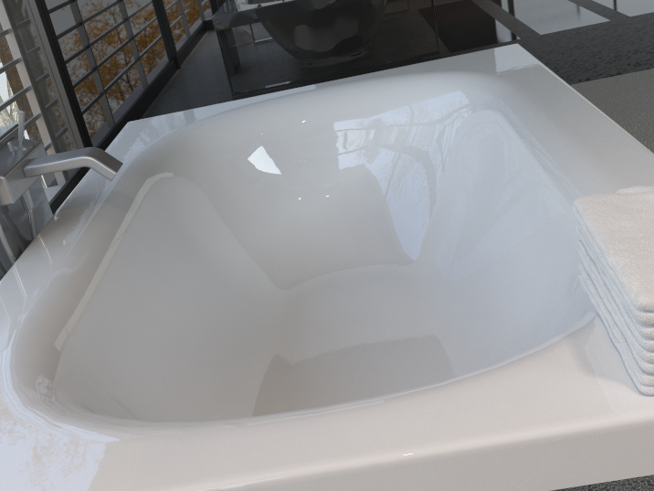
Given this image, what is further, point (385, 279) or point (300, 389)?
point (385, 279)

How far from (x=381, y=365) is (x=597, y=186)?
0.71 metres

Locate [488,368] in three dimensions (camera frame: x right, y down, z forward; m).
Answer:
(0.21, 0.16, 1.04)

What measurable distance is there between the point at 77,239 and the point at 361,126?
107 centimetres

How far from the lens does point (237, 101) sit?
8.81 ft

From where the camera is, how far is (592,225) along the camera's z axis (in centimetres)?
105

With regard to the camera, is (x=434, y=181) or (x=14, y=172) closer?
(x=14, y=172)

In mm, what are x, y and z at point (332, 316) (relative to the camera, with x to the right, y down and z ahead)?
(14, 196, 2225)

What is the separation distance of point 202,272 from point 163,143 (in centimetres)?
46

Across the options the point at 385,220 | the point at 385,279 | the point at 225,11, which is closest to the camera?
the point at 385,279

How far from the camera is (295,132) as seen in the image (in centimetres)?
256

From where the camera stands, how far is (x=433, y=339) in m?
2.02

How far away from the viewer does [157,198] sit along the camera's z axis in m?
2.19

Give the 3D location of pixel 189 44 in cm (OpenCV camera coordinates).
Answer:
(-64, -94, 380)

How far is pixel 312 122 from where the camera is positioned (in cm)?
256

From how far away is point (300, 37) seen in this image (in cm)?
379

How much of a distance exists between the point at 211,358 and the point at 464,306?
25.0 inches

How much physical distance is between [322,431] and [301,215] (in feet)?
5.32

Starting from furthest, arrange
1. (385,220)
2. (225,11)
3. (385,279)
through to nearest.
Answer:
1. (225,11)
2. (385,220)
3. (385,279)

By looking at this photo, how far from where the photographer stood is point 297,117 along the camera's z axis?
8.41 ft

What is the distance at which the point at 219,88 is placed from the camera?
3883 millimetres

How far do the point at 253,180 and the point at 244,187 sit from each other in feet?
0.13

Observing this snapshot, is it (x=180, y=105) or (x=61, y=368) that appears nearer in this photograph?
(x=61, y=368)
